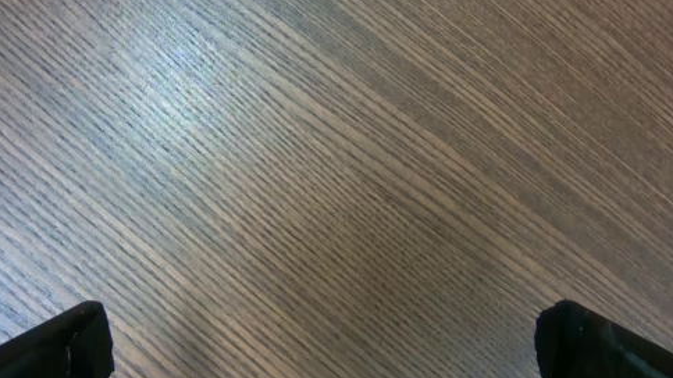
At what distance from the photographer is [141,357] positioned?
14.5cm

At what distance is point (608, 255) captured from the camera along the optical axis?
16.6cm

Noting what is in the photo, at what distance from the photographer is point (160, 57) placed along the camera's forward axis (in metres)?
0.147

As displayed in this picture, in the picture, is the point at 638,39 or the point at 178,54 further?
the point at 638,39

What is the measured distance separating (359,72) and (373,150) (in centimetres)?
2.7

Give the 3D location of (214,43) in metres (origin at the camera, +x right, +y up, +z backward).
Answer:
(-0.041, 0.049, -0.149)

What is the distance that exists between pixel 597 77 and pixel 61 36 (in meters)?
0.189

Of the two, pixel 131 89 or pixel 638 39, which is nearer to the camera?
pixel 131 89

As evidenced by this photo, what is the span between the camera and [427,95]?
0.158 m

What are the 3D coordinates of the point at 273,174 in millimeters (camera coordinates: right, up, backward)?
(-21, 5, -151)

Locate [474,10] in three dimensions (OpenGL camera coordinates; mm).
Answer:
(50, 65, -161)

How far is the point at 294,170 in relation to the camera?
0.152m

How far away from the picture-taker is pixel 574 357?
8.9 centimetres

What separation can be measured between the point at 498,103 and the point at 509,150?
17 mm

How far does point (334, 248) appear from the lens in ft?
0.503

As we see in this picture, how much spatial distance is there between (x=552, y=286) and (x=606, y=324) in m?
0.086

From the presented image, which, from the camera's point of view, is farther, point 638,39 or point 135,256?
point 638,39

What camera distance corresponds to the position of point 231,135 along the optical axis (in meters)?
0.150

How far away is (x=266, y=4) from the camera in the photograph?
0.497ft

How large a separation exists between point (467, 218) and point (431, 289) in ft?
0.091
